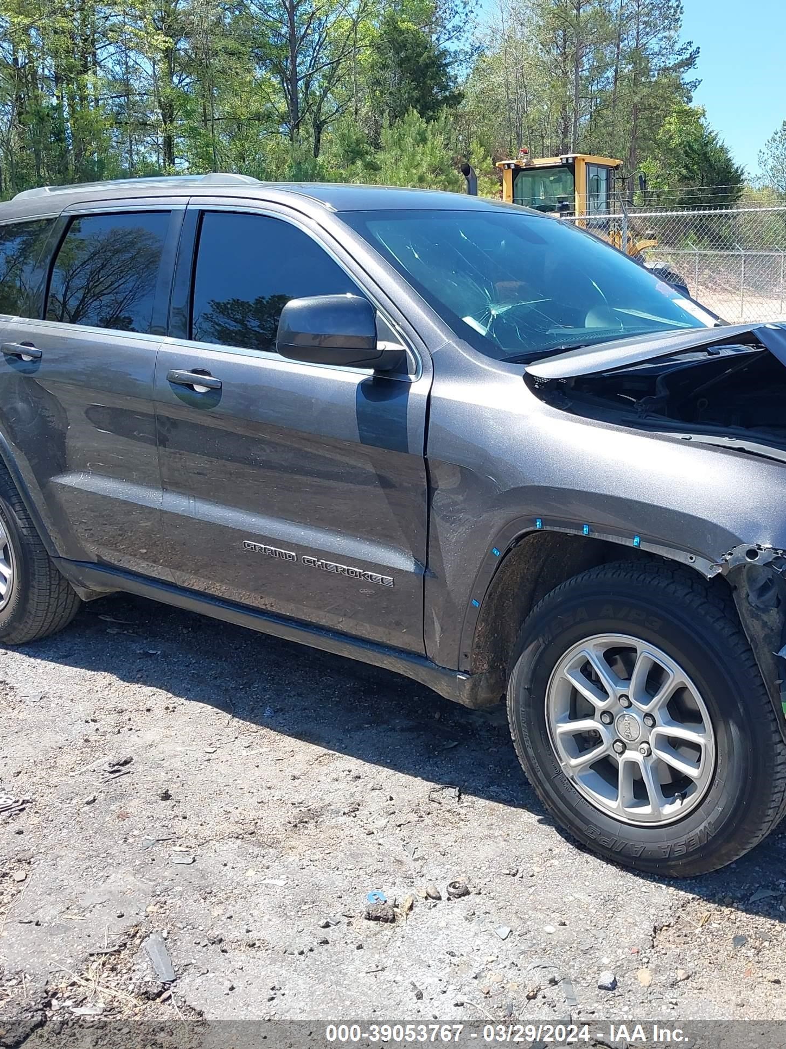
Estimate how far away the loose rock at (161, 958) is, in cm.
281.6
